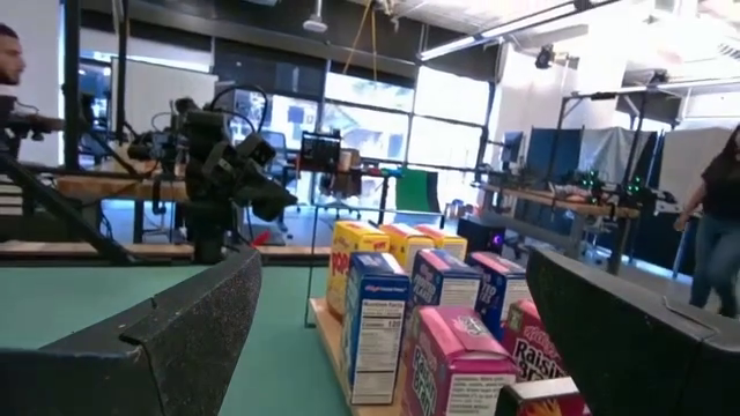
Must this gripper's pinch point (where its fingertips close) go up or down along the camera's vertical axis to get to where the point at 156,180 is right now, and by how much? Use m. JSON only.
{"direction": "up", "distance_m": 0.133}

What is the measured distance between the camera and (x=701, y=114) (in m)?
3.880

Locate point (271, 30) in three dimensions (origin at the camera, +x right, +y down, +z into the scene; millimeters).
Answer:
(-1070, -1888, 3996)

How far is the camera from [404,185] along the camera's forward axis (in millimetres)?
4030

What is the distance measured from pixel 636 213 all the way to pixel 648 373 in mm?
3566

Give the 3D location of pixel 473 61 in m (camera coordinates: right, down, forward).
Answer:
(1.211, -1.761, 4.527)

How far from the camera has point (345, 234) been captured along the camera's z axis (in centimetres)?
49.9

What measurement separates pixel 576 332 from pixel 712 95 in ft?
17.044

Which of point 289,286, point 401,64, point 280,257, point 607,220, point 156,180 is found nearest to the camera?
point 289,286

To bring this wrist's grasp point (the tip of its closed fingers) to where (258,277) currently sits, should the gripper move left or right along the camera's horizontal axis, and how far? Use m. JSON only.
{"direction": "left", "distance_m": 0.043}

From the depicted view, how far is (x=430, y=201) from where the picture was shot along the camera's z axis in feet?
13.322

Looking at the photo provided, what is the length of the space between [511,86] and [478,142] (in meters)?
0.745

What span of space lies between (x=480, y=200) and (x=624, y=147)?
4.644 ft

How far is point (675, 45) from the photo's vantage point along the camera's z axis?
3837mm

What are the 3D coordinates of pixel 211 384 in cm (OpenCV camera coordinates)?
(-3.4, 3.7, 8.0)

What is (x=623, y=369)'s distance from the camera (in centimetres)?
7.4

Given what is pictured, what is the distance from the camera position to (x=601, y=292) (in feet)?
0.258

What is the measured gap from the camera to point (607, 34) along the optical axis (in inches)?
155.93

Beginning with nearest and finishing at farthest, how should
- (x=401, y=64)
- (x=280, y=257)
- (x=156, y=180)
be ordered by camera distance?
(x=280, y=257), (x=156, y=180), (x=401, y=64)

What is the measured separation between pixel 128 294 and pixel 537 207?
3.565m

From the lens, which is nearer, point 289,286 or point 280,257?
point 289,286

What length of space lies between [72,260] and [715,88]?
5258mm

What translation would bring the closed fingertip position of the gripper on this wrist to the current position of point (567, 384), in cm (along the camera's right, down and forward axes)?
(6.9, 5.3, 4.5)

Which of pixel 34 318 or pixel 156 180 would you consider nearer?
pixel 34 318

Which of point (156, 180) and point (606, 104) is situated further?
point (606, 104)

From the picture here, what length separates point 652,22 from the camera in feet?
11.846

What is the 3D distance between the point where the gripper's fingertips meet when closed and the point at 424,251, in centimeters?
32.2
